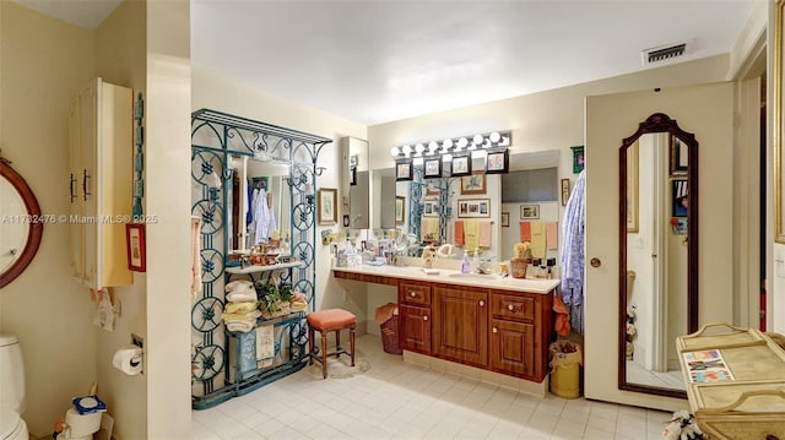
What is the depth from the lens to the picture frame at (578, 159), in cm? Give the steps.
Opposite edges: (577, 145), (579, 173)
Physical size parallel to the image plane ≈ 23.3 cm
Size in the image = sqrt((579 - 577)^2 + (173 - 145)^2) = 28 px
Focal length ≈ 360 px
Distance from the camera = focal length * physical size / size in the image = 360 * 23.3 / 28 = 299.6 cm
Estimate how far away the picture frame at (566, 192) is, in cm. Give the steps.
Opposite edges: (565, 178), (565, 205)
Physical size parallel to the image plane ≈ 24.1 cm
Size in the image = 205 - 178 = 27 px
Distance from the camera = focal length * physical size / size in the image = 360 * 24.1 / 27 = 321.3 cm
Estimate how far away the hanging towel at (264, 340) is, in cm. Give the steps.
Opposite edges: (264, 325), (265, 359)
Physical size parallel to the image plane ≈ 28.5 cm
Size in the image = sqrt((265 - 264)^2 + (359 - 325)^2) = 34 px
Distance from the camera = focal length * physical size / size in the image = 360 * 28.5 / 34 = 301.8 cm
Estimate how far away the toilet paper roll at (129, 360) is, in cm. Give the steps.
Opposite edges: (111, 360), (143, 360)
Physical size parallel to the image plane ≈ 15.6 cm
Size in the image = 143 - 111 = 32 px
Distance from the camera = focal length * physical size / size in the image = 360 * 15.6 / 32 = 175.5 cm
